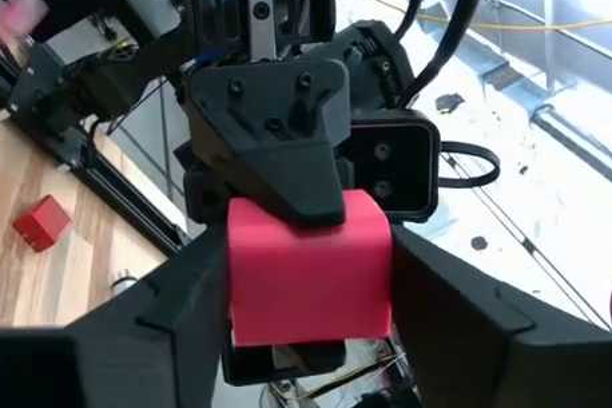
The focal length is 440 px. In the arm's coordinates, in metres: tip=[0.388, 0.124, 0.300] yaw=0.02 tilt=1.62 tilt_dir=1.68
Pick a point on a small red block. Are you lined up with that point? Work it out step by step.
Small red block: at (310, 276)
Going straight down, the gripper lands at: (308, 243)
Offset right in the image: about 0.000 m
Offset up in the image: about -0.016 m
Image right, in the arm's axes = (cos(yaw), sin(yaw)) = (cos(0.02), sin(0.02)) = (1.000, 0.020)
Image up, in the arm's axes = (-sin(yaw), cos(yaw)) = (-0.020, 1.000)
Move = offset right * image right + offset up * image up = 0.000 * (1.000, 0.020) + (-0.016) * (-0.020, 1.000) = (0.000, -0.016) m
Goal = tip + move = (0.388, 0.124) + (0.000, -0.016) = (0.388, 0.108) m
Distance to move = sqrt(0.000^2 + (-0.016)^2) = 0.016 m
Lined up (within 0.02 m)? 0.016 < 0.02, so yes
